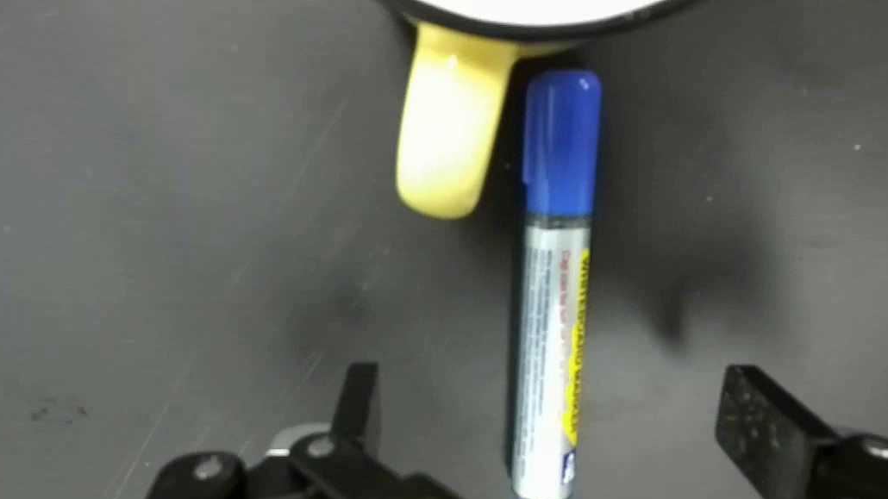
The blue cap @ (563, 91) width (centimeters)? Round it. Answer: approx. 2 cm
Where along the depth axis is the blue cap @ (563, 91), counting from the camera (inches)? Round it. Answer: approx. 6 in
